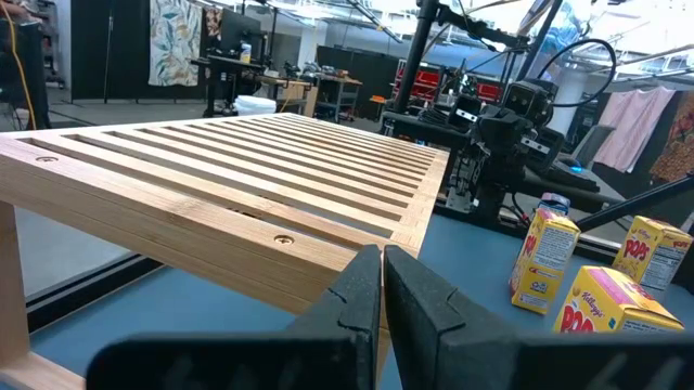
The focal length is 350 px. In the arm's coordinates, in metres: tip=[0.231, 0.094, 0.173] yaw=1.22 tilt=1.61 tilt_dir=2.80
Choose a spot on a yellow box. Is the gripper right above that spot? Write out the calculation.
Yellow box: pixel (553, 232)
Going straight down, the gripper lands at: (368, 317)
Gap right in the image ~ 0.255 m
Gap up in the image ~ 0.293 m
Image right, in the arm's axes = (cos(yaw), sin(yaw)) = (cos(1.22), sin(1.22)) = (0.344, 0.939)
Image up, in the arm's axes = (-sin(yaw), cos(yaw)) = (-0.939, 0.344)
Move = gap right * image right + gap up * image up = 0.255 * (0.344, 0.939) + 0.293 * (-0.939, 0.344) = (-0.187, 0.340) m
Goal = tip + move = (0.231, 0.094) + (-0.187, 0.340) = (0.044, 0.434) m
Length of the move = sqrt((-0.187)**2 + 0.340**2) = 0.388 m
Lined up (within 0.02 m)? 0.388 >= 0.02, so no
